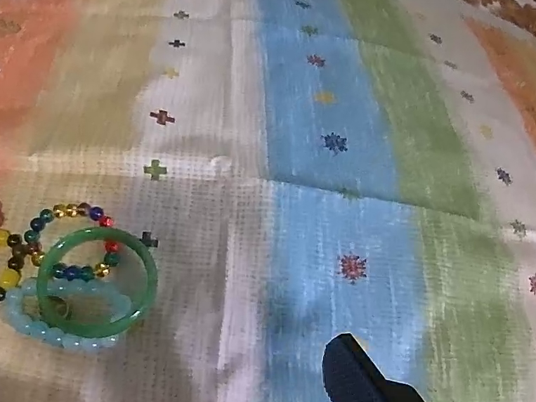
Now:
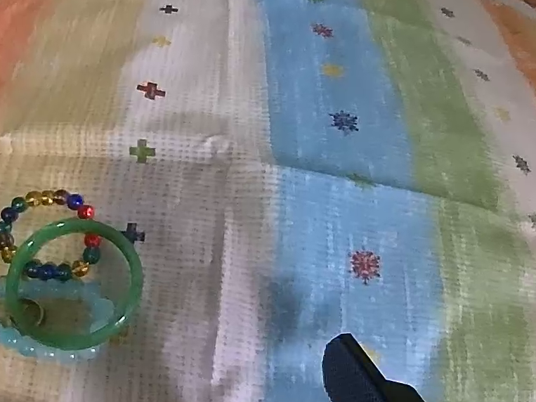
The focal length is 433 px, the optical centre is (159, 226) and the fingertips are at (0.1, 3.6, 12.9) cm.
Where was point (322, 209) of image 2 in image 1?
[313, 220]
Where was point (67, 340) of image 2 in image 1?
[90, 330]
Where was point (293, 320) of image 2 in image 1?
[289, 313]
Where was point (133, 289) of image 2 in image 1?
[149, 287]
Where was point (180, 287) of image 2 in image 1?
[190, 285]
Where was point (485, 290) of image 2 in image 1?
[466, 289]
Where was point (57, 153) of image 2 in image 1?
[79, 171]
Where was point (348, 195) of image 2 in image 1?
[337, 206]
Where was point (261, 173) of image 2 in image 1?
[259, 188]
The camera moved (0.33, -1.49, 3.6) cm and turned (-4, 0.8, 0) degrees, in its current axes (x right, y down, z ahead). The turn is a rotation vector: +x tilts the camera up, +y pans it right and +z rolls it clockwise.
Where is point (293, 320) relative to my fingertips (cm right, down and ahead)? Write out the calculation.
Same point in image 1: (289, 313)
Lens distortion: small
With the camera's turn undone = (289, 313) rotated by (4, -0.8, 0) degrees = (281, 282)
Shift in y = 282 − 320 = -38 px
Pixels from centre = 282 − 226 = 56 px
Depth = (focal length × move down − pixels from centre × move ahead) / shift = (433 × (-1.49) − 56 × 3.6) / (-38) = (-645.17 − 201.6) / (-38) = -846.77 / (-38) = 22.3 cm
Right of the camera ≈ 7.3 cm
Down from the camera ≈ 5.1 cm
From the fingertips = (right, down, depth) − fingertips = (7.3, 5.1, 22.3) − (0.1, 3.6, 12.9) = (7.2, 1.5, 9.4) cm
Is that point where the fingertips would close? no
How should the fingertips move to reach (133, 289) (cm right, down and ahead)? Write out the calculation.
Same point in image 1: (149, 287)
Lens distortion: small
With the camera's turn undone = (149, 287) rotated by (4, -0.8, 0) degrees = (143, 256)
Shift in y = 256 − 289 = -33 px
Pixels from centre = 256 − 226 = 30 px
Depth = (focal length × move down − pixels from centre × move ahead) / shift = (433 × (-1.49) − 30 × 3.6) / (-33) = (-645.17 − 108) / (-33) = -753.17 / (-33) = 22.8 cm
Right of the camera = (x − centre x) × depth / focal length = (133 − 159) × 22.8 / 433 = -1.4 cm
Down from the camera = (y − centre y) × depth / focal length = (289 − 226) × 22.8 / 433 = 3.3 cm
From the fingertips = (right, down, depth) − fingertips = (-1.4, 3.3, 22.8) − (0.1, 3.6, 12.9) = (-1.5, -0.3, 9.9) cm
Is that point where the fingertips would close? no
